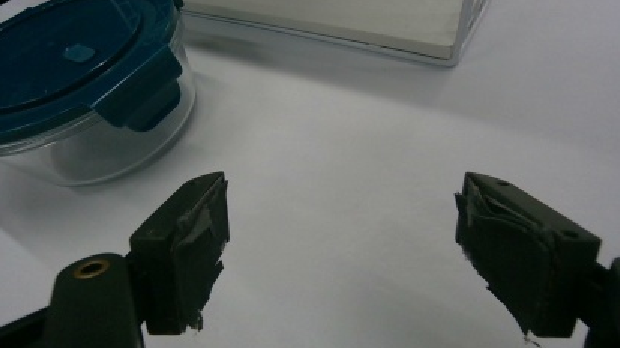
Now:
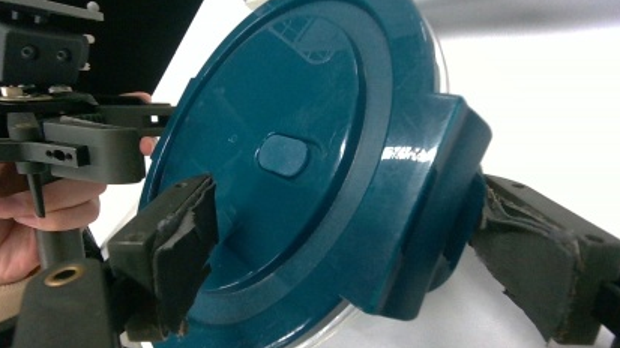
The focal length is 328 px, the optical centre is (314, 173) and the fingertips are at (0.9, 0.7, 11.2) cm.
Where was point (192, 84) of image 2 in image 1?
[28, 11]
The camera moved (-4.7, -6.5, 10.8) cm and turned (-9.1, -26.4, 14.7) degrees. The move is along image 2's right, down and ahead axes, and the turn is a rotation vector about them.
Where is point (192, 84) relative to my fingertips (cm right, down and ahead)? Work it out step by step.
In image 1: (28, 11)
Lens distortion: small
Without the rotation = (28, 11) rotated by (9.1, 26.4, -14.7) degrees = (188, 41)
Shift in y = 41 - 84 = -43 px
Pixels from centre = 41 - 173 = -132 px
Depth = (focal length × move down - pixels from centre × move ahead) / shift = (328 × (-6.5) - (-132) × 10.8) / (-43) = (-2132 - (-1425.6)) / (-43) = -706.4 / (-43) = 16.4 cm
Right of the camera = (x - centre x) × depth / focal length = (192 - 314) × 16.4 / 328 = -6.1 cm
Down from the camera = (y - centre y) × depth / focal length = (84 - 173) × 16.4 / 328 = -4.4 cm
From the fingertips = (right, down, depth) - fingertips = (-6.1, -4.4, 16.4) - (0.9, 0.7, 11.2) = (-7.0, -5.1, 5.2) cm
Is that point where the fingertips would close? no
